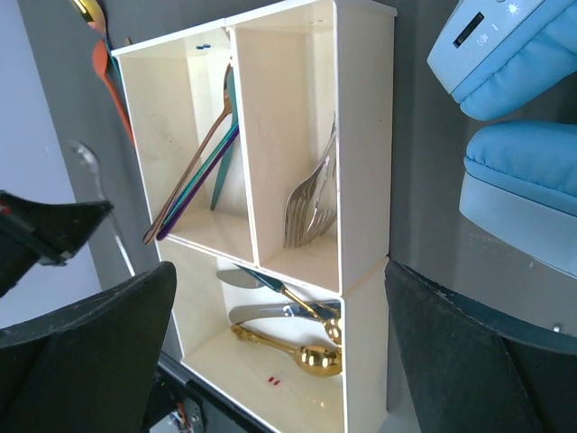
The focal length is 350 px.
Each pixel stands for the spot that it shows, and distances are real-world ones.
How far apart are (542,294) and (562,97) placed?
0.11m

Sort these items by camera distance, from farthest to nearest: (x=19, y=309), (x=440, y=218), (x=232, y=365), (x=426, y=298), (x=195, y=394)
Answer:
(x=19, y=309), (x=195, y=394), (x=232, y=365), (x=440, y=218), (x=426, y=298)

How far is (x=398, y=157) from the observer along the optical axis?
24.2cm

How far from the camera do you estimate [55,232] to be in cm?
39.4

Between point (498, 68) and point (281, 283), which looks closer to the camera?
point (498, 68)

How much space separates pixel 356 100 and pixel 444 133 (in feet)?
0.21

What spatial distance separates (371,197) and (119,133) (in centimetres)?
40.0

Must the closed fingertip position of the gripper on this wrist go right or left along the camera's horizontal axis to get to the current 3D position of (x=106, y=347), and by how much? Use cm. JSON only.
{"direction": "left", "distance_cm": 4.4}

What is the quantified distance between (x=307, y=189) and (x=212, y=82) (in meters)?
0.15

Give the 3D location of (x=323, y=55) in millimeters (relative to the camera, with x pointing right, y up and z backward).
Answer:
(25, 117, -252)

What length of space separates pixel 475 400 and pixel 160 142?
1.090ft

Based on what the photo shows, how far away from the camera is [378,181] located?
0.23 m

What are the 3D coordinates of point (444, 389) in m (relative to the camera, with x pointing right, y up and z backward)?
(0.042, -0.046, -0.095)

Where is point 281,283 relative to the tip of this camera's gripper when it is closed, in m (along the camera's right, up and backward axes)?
(-0.003, -0.043, -0.196)

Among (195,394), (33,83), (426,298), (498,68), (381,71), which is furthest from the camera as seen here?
(33,83)

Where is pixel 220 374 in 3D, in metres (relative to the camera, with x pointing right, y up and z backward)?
(-0.072, -0.166, -0.376)

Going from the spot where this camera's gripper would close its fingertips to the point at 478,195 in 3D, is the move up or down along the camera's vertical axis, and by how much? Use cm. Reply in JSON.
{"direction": "up", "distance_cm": 3.0}

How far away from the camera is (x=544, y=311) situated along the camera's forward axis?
0.21m

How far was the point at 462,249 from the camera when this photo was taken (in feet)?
0.77

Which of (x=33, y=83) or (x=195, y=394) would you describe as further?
(x=33, y=83)

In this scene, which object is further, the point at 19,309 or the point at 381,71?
the point at 19,309

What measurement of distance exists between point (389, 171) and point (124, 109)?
370mm

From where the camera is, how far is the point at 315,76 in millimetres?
261

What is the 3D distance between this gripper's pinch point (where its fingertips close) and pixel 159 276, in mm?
48

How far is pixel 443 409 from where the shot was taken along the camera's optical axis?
3.75 inches

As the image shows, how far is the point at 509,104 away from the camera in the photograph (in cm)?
13.2

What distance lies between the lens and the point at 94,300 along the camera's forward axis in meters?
0.10
